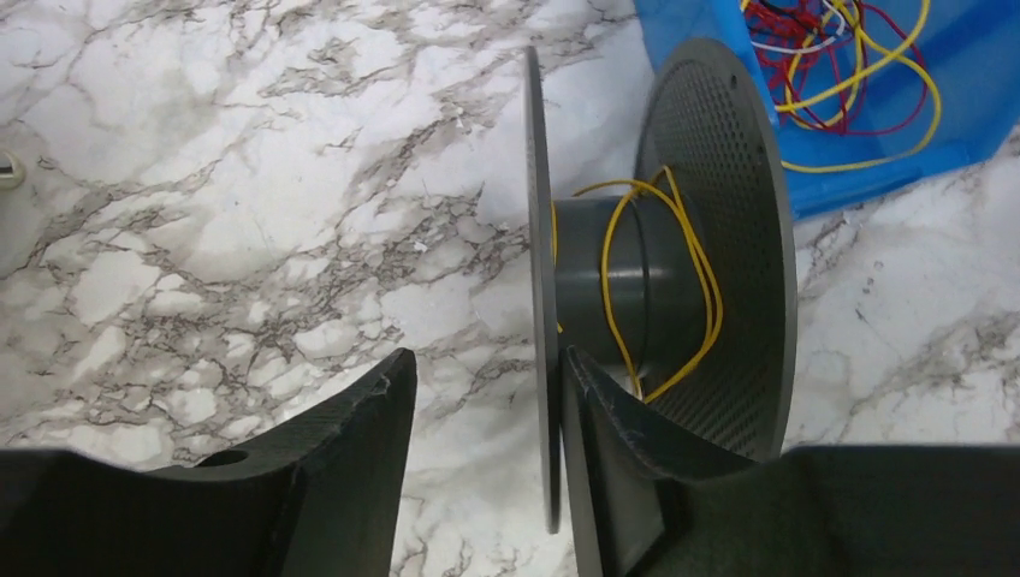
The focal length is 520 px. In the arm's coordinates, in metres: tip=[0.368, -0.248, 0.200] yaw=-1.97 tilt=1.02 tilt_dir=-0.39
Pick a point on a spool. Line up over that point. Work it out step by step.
Spool: at (706, 132)
Going straight down, the gripper lands at: (501, 367)
Offset right in the picture ≈ 0.077 m
Offset up in the picture ≈ 0.082 m
Picture right, in the arm's axes = (cos(yaw), sin(yaw)) = (cos(-1.97), sin(-1.97)) = (-0.389, -0.921)
Picture up, in the arm's axes = (-sin(yaw), cos(yaw)) = (0.921, -0.389)
Move = offset right × picture right + offset up × picture up = 0.077 × (-0.389, -0.921) + 0.082 × (0.921, -0.389) = (0.046, -0.103) m
Target = tip + move = (0.368, -0.248) + (0.046, -0.103) = (0.414, -0.351) m
Distance to move = √(0.046² + (-0.103)²) = 0.113 m
Lined up before moving (within 0.02 m)? 0.113 ≥ 0.02, so no
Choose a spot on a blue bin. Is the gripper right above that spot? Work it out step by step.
Blue bin: at (968, 42)
Going straight down, the gripper lands at: (501, 367)
Offset right in the picture ≈ 0.245 m
Offset up in the picture ≈ 0.166 m
Picture right, in the arm's axes = (cos(yaw), sin(yaw)) = (cos(-1.97), sin(-1.97)) = (-0.389, -0.921)
Picture up, in the arm's axes = (-sin(yaw), cos(yaw)) = (0.921, -0.389)
Move = offset right × picture right + offset up × picture up = 0.245 × (-0.389, -0.921) + 0.166 × (0.921, -0.389) = (0.058, -0.290) m
Target = tip + move = (0.368, -0.248) + (0.058, -0.290) = (0.426, -0.538) m
Distance to move = √(0.058² + (-0.290)²) = 0.296 m
Lined up (within 0.02 m)? 0.296 ≥ 0.02, so no
